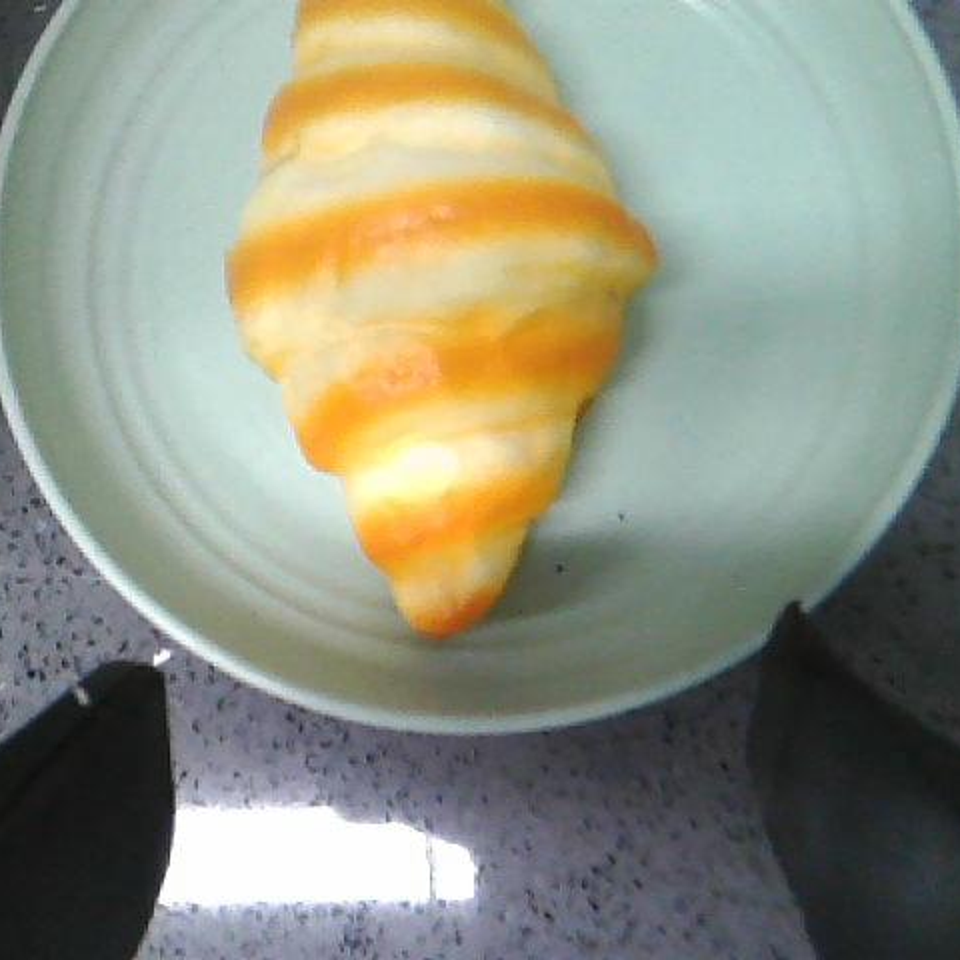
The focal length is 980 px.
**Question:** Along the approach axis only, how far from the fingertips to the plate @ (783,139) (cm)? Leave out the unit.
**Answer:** 13

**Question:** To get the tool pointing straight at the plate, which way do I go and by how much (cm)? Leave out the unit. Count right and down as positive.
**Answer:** (7, -6)

